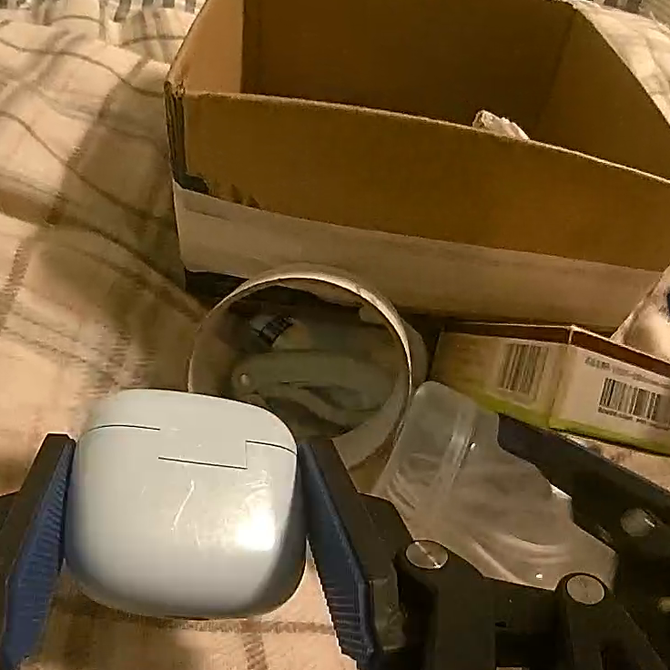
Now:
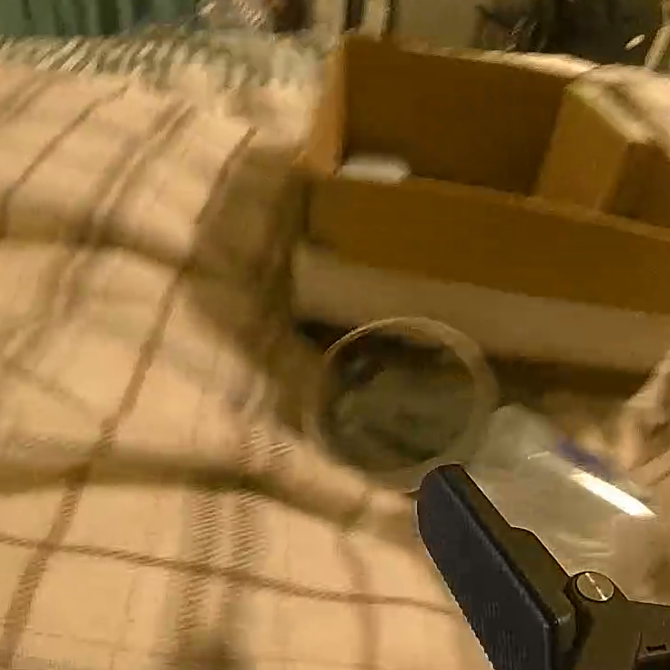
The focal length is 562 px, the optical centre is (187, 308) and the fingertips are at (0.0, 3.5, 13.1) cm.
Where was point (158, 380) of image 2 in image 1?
[6, 357]
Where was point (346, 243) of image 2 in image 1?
[232, 180]
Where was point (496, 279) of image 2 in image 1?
[419, 220]
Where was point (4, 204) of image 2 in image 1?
out of view
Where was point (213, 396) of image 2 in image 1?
[73, 372]
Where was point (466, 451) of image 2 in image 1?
[386, 425]
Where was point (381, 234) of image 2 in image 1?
[275, 168]
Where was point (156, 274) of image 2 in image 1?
[15, 228]
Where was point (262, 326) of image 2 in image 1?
[138, 286]
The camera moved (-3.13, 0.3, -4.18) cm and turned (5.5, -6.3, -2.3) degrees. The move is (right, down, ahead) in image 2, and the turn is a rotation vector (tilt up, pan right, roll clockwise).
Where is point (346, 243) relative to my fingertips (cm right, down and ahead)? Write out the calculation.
Match in image 1: (232, 180)
Lens distortion: too large to triangulate
Depth: about 23.2 cm
Right of the camera: about 6.8 cm
Down from the camera: about -2.8 cm
Offset = (right, down, depth) - fingertips = (6.8, -2.8, 23.2) - (0.0, 3.5, 13.1) = (6.8, -6.3, 10.1) cm
Between the fingers? no
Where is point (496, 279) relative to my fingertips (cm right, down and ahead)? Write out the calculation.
Match in image 1: (419, 220)
Lens distortion: too large to triangulate
Depth: about 21.9 cm
Right of the camera: about 13.5 cm
Down from the camera: about -1.2 cm
Offset = (right, down, depth) - fingertips = (13.5, -1.2, 21.9) - (0.0, 3.5, 13.1) = (13.5, -4.7, 8.8) cm
Between the fingers? no
